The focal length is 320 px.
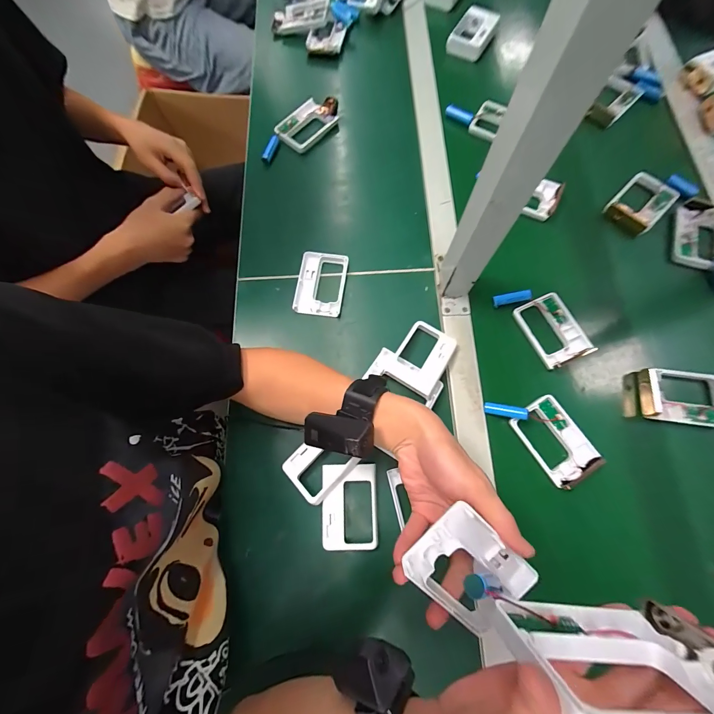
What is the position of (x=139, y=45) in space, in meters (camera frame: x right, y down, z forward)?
(-0.668, -0.957, 0.983)

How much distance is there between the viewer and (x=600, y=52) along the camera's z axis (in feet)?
0.580

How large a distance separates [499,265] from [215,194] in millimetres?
686

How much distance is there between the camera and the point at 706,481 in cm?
40.2

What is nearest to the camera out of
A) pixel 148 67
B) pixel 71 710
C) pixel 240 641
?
pixel 71 710

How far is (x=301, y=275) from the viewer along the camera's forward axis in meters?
0.472

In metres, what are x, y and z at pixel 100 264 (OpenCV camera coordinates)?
(-0.403, -0.146, 0.503)

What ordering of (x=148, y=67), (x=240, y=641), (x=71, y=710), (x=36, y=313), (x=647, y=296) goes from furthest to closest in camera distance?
(x=148, y=67)
(x=647, y=296)
(x=240, y=641)
(x=36, y=313)
(x=71, y=710)

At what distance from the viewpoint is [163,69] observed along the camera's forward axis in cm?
103.7

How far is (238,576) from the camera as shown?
0.370 metres

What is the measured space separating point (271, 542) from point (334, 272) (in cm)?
37.0

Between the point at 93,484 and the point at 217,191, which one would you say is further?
the point at 217,191

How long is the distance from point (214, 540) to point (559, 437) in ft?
1.411

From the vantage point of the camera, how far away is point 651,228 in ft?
1.614

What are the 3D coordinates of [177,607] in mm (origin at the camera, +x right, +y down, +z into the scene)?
(-150, 209, 267)

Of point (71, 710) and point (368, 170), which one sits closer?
point (71, 710)

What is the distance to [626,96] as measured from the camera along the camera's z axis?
22.01 inches

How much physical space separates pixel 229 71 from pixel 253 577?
4.402ft

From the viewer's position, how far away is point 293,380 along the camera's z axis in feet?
1.114

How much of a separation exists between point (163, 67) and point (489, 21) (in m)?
1.007

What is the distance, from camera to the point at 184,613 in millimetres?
270

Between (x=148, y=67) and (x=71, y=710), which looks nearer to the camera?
(x=71, y=710)

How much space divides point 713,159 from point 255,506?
0.895 m
